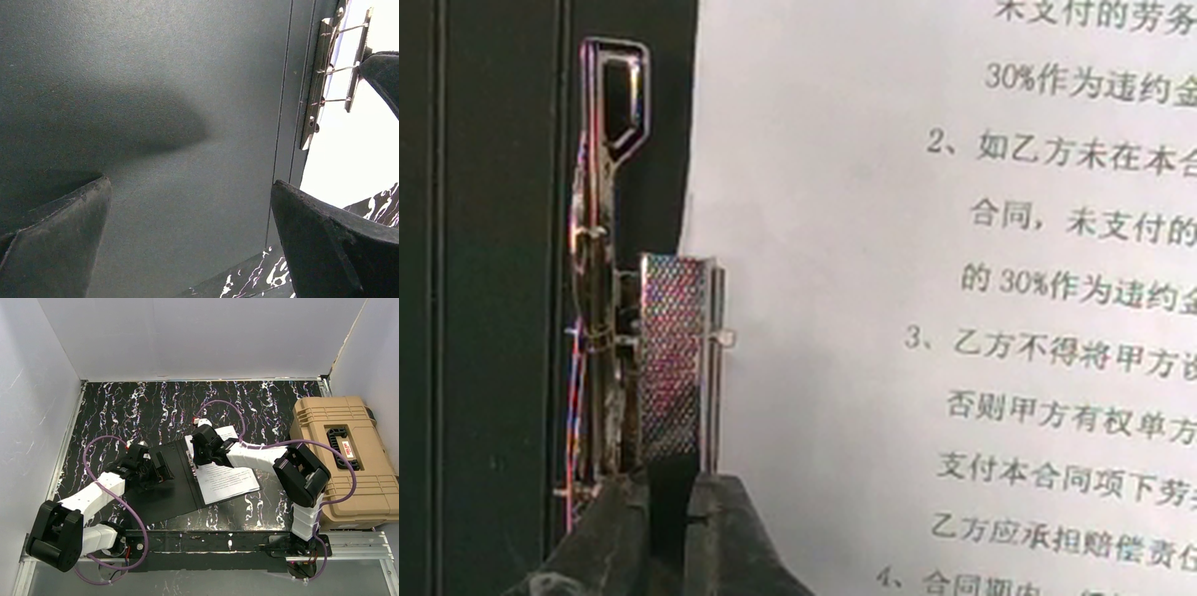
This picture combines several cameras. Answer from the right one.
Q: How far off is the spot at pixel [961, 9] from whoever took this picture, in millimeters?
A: About 154 millimetres.
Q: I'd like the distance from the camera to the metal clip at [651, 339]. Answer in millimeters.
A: About 149 millimetres.
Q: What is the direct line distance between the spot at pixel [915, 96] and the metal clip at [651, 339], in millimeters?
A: About 48 millimetres.
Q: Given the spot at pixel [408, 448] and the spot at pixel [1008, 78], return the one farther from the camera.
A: The spot at pixel [408, 448].
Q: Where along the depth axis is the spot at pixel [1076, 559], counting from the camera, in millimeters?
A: About 162 millimetres.
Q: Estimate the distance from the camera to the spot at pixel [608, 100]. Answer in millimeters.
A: About 167 millimetres.
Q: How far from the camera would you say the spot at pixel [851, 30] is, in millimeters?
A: About 158 millimetres.
